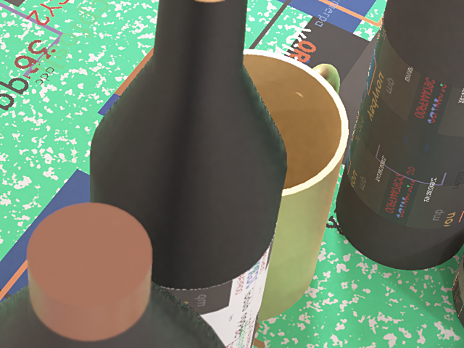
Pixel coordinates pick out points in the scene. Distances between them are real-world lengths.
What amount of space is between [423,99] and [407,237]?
0.347ft

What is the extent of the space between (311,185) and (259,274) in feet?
0.246

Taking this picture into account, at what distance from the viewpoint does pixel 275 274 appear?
0.619 metres

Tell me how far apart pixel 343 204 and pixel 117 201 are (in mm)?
245

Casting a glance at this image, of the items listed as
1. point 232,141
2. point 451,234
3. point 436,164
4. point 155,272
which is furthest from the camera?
point 451,234

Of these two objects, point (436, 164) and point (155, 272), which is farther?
point (436, 164)

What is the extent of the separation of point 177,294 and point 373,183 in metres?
0.183

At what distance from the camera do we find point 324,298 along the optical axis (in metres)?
0.666

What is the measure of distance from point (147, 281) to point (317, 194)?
11.25 inches

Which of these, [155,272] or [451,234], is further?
[451,234]

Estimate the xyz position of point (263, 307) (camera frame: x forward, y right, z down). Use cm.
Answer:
(64.2, 1.6, 6.8)

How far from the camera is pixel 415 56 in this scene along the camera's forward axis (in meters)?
0.561

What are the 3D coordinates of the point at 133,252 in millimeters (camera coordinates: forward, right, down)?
(302, -24, 19)

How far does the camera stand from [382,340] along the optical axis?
653 mm

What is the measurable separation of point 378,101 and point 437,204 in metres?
0.067

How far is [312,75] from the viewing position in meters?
0.610

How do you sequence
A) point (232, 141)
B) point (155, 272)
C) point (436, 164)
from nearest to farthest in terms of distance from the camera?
point (232, 141) → point (155, 272) → point (436, 164)

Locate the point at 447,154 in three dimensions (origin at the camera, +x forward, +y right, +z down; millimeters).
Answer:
(600, 103, -9)

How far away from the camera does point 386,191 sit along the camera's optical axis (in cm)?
63.5

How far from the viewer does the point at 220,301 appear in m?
0.499

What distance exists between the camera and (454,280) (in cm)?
66.8

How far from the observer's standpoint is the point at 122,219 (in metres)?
0.308
